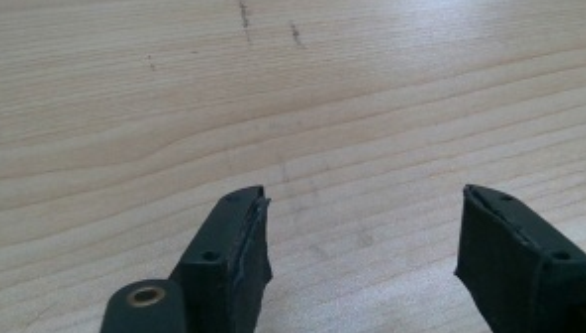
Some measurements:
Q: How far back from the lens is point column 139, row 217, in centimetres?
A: Looks like 15.1 centimetres.
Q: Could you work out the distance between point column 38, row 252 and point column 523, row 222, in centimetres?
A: Around 14.4 centimetres, point to point.
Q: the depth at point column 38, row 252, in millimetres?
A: Estimated at 144 millimetres.
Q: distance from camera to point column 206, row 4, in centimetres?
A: Close to 20.8 centimetres.
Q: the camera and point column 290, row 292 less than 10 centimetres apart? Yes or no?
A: No
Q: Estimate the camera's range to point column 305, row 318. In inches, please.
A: Approximately 5.2 inches.
